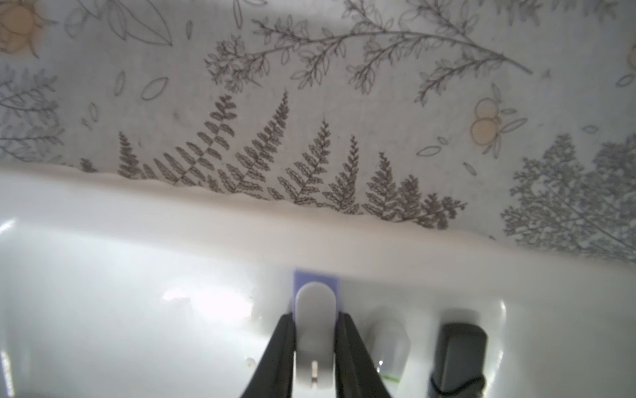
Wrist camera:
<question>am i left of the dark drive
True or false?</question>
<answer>true</answer>
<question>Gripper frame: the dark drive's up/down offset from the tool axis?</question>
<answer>down: 0.3 inches</answer>
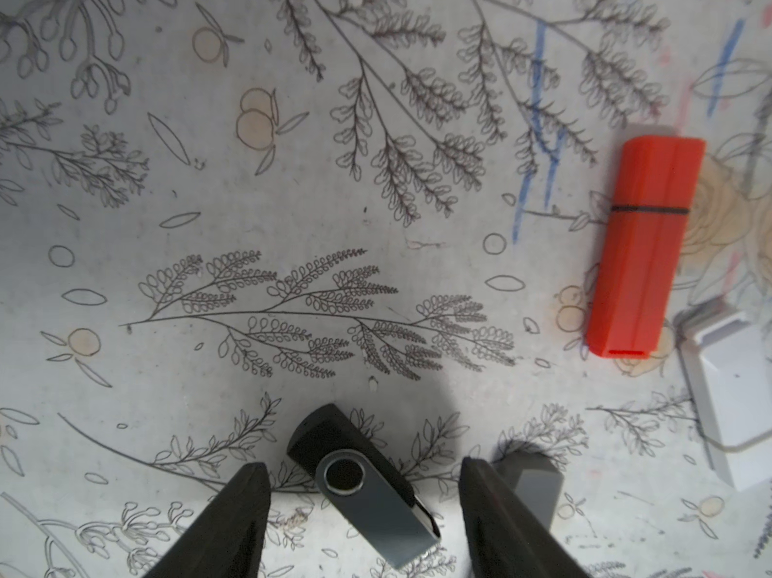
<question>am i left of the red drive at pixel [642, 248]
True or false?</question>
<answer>true</answer>
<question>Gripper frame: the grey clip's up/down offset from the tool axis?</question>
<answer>down: 0.1 inches</answer>
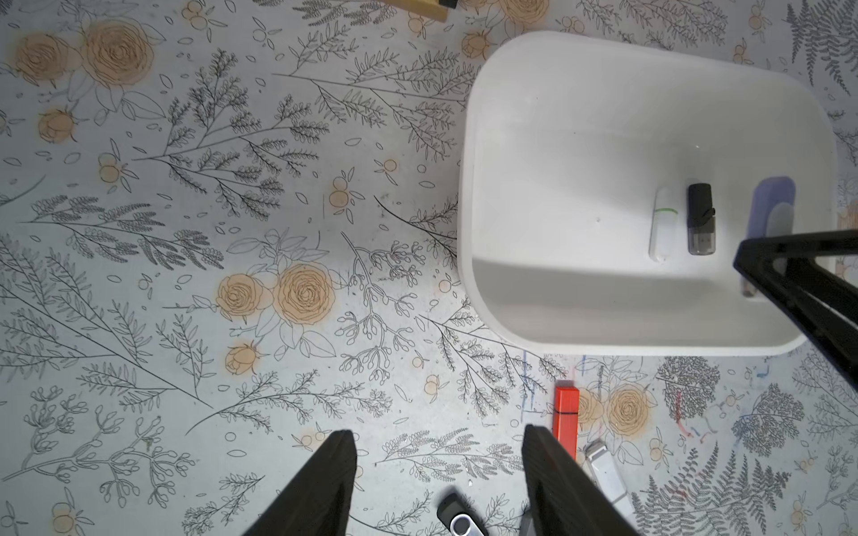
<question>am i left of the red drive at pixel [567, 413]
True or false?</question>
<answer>true</answer>
